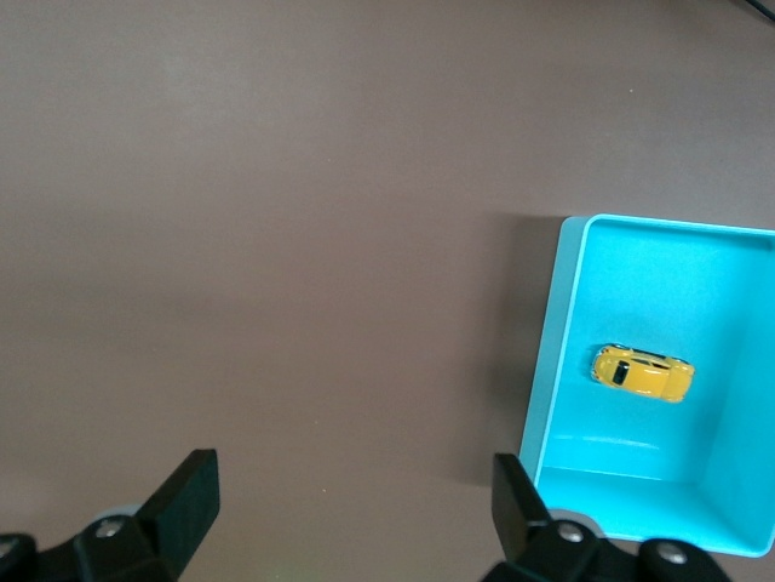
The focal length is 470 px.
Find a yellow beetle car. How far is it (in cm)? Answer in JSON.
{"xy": [649, 375], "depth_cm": 48.8}
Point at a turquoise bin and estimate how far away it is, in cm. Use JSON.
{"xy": [682, 290], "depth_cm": 50.5}
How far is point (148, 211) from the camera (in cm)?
52.7
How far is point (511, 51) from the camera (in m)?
0.464
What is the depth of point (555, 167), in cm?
48.6
